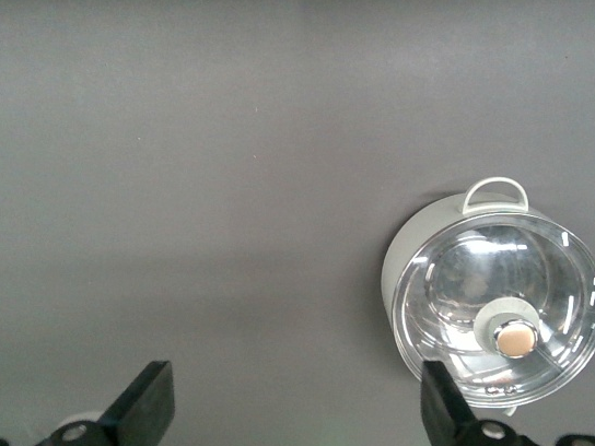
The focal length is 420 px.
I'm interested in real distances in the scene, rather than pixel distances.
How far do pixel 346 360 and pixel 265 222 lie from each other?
0.804ft

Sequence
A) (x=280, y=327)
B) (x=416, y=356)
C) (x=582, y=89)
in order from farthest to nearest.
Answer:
(x=280, y=327)
(x=582, y=89)
(x=416, y=356)

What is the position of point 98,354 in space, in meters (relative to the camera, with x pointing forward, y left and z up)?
(0.685, 0.317, -0.211)

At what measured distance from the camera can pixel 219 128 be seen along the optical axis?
0.586 m

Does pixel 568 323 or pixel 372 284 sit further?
pixel 372 284

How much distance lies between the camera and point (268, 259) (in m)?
0.620

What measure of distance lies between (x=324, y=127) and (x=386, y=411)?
0.446m

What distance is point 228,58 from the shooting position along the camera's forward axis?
565 millimetres

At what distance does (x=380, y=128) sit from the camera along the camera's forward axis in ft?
1.847

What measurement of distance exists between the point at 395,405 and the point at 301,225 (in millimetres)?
321

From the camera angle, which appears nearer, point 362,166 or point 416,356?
point 416,356

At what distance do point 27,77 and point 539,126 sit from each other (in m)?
0.697

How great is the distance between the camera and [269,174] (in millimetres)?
593

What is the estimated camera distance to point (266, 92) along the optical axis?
0.569 meters

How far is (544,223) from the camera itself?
0.465 m

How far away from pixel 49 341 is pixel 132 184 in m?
0.303

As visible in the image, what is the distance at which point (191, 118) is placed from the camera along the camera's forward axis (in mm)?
588

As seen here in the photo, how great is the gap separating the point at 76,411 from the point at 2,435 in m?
0.146

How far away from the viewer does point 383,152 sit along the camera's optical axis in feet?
1.868

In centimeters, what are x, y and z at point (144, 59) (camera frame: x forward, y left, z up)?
(57.7, 20.5, 22.0)

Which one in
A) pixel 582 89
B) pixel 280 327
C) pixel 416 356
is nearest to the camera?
pixel 416 356

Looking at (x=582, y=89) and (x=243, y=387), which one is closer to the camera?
(x=582, y=89)

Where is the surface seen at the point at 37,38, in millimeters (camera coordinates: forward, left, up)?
(587, 351, 250)
